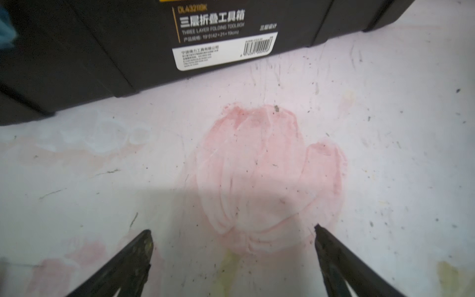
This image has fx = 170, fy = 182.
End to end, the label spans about 0.081 m.
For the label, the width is 0.018 m.
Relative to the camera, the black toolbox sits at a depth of 0.098 m.
